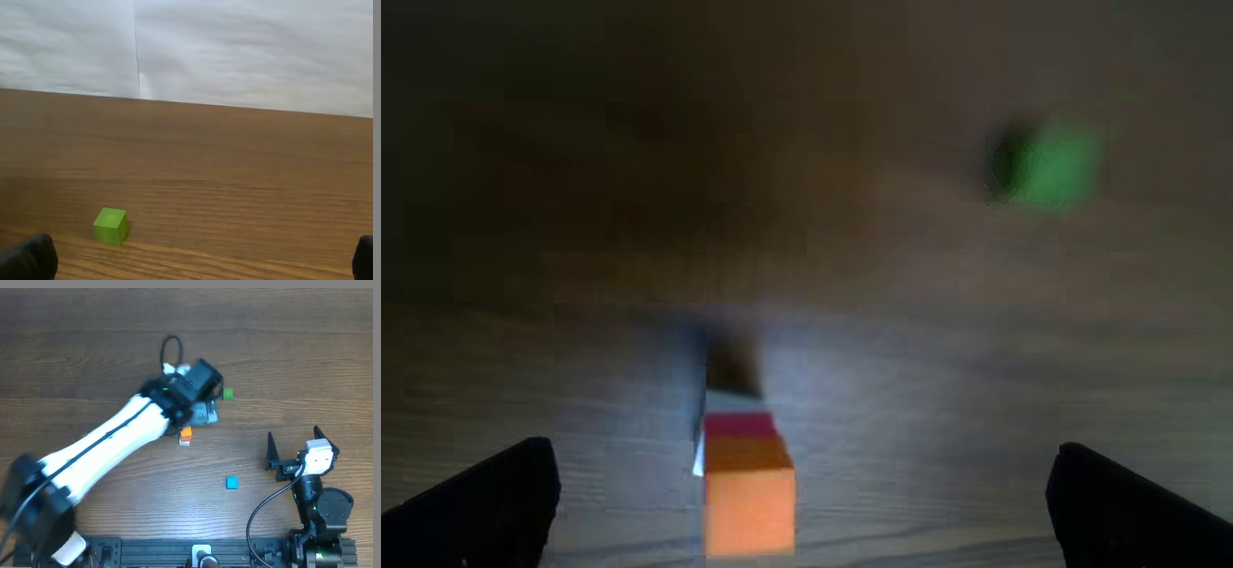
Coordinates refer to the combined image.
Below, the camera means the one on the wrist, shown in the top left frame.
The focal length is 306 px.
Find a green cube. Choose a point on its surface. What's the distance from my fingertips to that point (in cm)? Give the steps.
Where the fingertips would meet: pixel (204, 251), depth ≈ 9.9 cm
Green cube: pixel (110, 223), depth ≈ 30.6 cm
Ahead = object depth − fingertip depth = 30.6 − 9.9 = 20.7 cm
Right of the fingertips ≈ -9.4 cm
Down from the fingertips ≈ 3.6 cm
Distance = √(ahead² + right² + down²) = √(20.7² + (-9.4)² + 3.6²) = 23.0 cm
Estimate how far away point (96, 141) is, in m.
0.50
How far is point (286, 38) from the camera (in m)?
0.56
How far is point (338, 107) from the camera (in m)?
0.60
